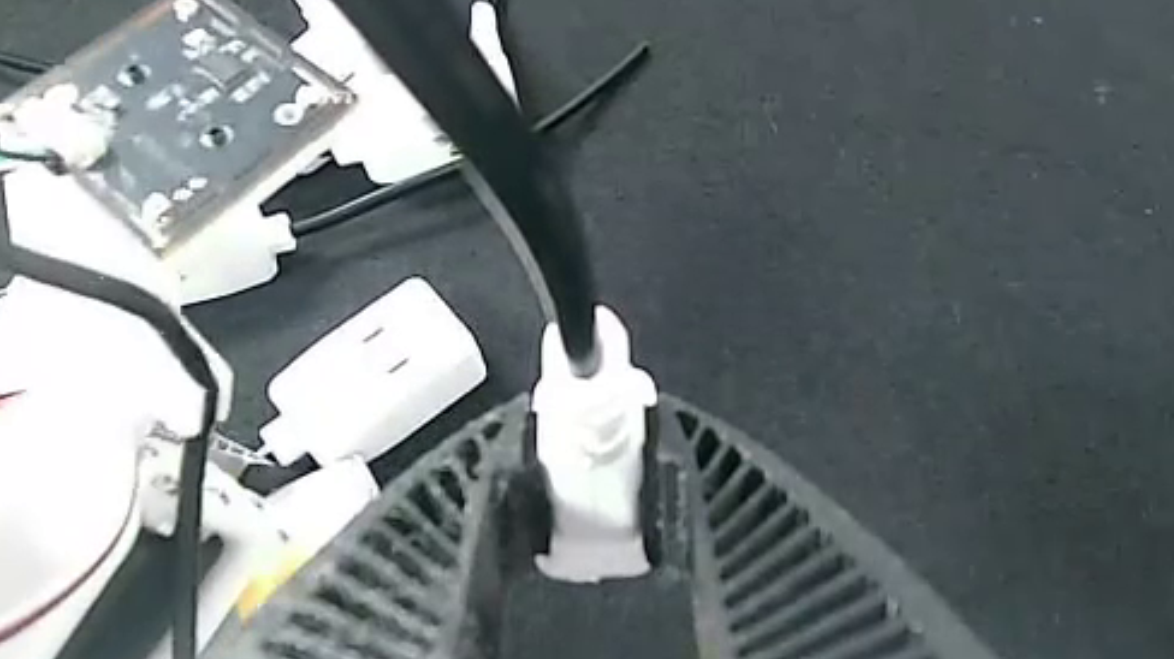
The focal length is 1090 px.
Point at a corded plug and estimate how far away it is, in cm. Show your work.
Pixel: (590, 501)
Edge pixels: (537, 443), (645, 443)
Span in the image = 645 - 537 = 108 px
Physical span ≈ 1.2 cm
Distance from the camera = focal length × physical span / span in the image = 1090 × 1.2 / 108 = 12.1 cm
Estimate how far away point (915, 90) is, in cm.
33.6
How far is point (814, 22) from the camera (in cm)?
35.3
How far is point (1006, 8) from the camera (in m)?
0.351
